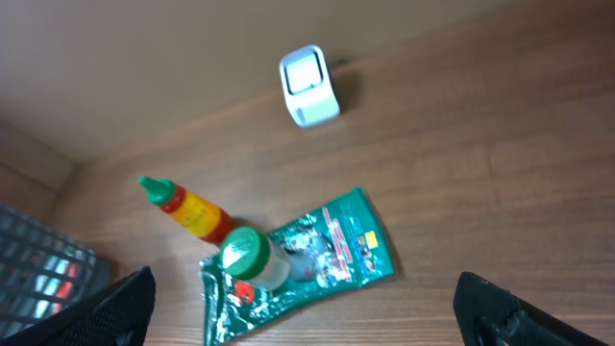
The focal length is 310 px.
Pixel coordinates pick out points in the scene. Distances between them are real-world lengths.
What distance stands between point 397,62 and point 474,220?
34.3cm

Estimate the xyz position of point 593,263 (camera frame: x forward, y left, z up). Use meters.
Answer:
(0.311, -0.292, -0.092)

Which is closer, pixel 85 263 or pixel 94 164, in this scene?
pixel 85 263

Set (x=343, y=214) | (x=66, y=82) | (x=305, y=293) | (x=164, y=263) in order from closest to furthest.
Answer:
1. (x=305, y=293)
2. (x=343, y=214)
3. (x=164, y=263)
4. (x=66, y=82)

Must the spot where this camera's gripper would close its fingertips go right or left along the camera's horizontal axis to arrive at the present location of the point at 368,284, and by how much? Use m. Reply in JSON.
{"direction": "right", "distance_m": 0.082}

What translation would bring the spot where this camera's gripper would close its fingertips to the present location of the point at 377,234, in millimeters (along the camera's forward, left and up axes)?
(312, -95, -47)

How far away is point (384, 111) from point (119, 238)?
2.010ft

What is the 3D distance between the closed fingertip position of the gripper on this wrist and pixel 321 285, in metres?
0.333

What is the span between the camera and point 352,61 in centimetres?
65.4

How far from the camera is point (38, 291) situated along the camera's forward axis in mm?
507

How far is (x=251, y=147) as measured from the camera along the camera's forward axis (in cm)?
64.7

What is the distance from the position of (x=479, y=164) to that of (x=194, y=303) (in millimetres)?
474

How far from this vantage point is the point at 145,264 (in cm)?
59.5

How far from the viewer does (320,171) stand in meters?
0.531

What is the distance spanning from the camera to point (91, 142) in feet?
2.953

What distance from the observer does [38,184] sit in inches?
34.50

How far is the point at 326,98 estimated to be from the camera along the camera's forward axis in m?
0.552

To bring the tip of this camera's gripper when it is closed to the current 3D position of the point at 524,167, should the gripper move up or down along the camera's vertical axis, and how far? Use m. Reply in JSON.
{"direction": "up", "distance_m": 0.041}

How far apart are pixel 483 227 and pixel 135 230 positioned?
65.5 centimetres

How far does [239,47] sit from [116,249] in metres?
0.500

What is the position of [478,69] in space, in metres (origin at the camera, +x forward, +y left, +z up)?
(0.503, -0.283, 0.168)

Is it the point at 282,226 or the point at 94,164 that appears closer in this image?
the point at 282,226

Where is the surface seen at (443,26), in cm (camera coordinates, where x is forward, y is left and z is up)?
(58.8, -26.5, 27.8)

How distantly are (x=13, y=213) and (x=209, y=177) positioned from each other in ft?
1.044

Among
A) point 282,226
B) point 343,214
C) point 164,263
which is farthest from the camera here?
point 164,263

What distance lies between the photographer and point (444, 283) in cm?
36.0

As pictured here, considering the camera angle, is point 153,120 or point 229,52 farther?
point 153,120
